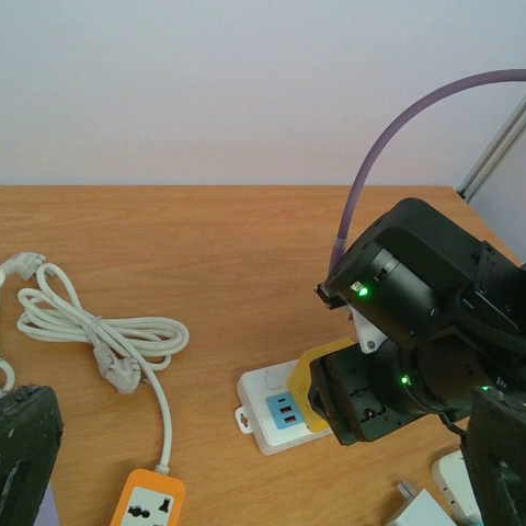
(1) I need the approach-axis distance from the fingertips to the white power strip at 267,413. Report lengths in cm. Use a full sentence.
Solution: The forward distance from the fingertips along the tool axis to the white power strip at 267,413 is 23.7 cm.
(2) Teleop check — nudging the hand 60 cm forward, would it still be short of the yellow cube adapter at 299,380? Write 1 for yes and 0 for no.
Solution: 0
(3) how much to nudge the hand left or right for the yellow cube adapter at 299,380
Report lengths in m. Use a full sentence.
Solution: Lining my fingers up with the yellow cube adapter at 299,380 takes a sideways move of 0.037 m to the right.
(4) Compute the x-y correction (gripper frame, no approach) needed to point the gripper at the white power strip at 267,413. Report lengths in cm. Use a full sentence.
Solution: The in-plane displacement from the gripper axis to the white power strip at 267,413 amounts to 0.7 cm to the right and 24.2 cm down.
